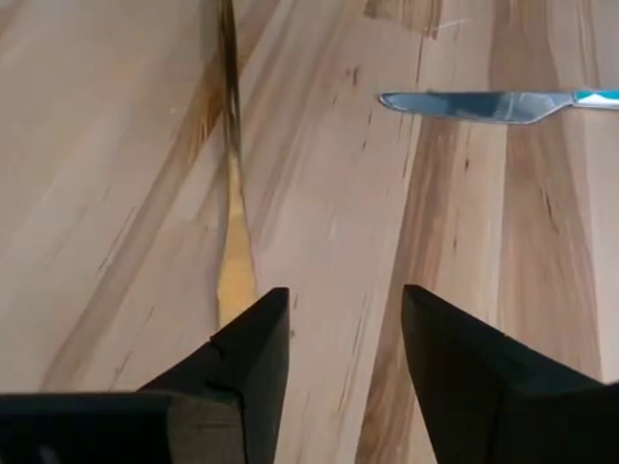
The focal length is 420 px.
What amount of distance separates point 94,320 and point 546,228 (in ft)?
0.612

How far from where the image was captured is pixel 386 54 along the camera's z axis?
22.1 cm

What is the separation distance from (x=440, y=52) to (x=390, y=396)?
18.3 cm

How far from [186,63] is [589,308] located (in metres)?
0.206

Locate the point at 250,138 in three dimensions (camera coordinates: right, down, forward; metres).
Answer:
(-0.025, -0.040, 0.180)

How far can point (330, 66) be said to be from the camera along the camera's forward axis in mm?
209

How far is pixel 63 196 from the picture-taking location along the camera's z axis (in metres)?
0.154

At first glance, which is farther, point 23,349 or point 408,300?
point 23,349

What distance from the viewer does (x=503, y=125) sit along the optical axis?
213 millimetres

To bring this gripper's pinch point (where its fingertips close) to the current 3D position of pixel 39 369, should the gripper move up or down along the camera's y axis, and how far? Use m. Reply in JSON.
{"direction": "down", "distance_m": 0.023}

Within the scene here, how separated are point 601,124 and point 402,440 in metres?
0.202

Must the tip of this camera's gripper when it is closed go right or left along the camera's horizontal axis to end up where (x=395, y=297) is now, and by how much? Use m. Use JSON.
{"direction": "right", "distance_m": 0.023}

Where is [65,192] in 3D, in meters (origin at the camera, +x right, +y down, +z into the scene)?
(-0.091, -0.015, 0.154)

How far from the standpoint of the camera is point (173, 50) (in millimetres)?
195

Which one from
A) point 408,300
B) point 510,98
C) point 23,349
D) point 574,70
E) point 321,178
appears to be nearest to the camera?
point 408,300

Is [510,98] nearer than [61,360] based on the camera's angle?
No

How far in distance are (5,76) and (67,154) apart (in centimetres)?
4.9

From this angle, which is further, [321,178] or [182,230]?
[321,178]

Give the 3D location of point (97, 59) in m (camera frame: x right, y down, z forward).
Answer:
(-0.094, -0.077, 0.185)

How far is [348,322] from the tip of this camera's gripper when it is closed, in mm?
45

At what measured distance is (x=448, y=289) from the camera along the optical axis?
16.5cm

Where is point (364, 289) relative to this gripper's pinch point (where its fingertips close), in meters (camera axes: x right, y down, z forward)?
(0.011, 0.003, 0.050)

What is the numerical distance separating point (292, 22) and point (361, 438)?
19.7cm

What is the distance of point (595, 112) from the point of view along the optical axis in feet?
0.757

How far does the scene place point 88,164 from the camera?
16.1cm

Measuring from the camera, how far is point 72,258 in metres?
0.144

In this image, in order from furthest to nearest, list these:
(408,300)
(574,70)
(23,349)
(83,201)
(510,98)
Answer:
(574,70)
(510,98)
(83,201)
(23,349)
(408,300)
